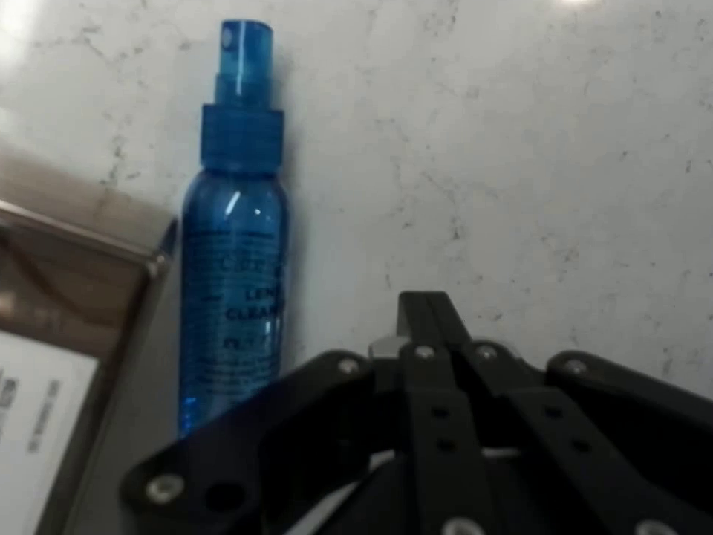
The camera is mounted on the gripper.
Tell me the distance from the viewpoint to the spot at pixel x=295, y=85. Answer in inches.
about 6.5 inches
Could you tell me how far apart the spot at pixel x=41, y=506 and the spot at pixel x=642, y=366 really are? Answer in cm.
about 21.5 centimetres
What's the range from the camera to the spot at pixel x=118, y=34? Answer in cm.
about 15.1 centimetres
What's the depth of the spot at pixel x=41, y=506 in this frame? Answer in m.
about 0.107 metres
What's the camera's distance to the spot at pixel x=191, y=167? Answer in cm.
about 16.5 centimetres
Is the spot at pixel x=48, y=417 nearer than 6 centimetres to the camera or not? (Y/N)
N
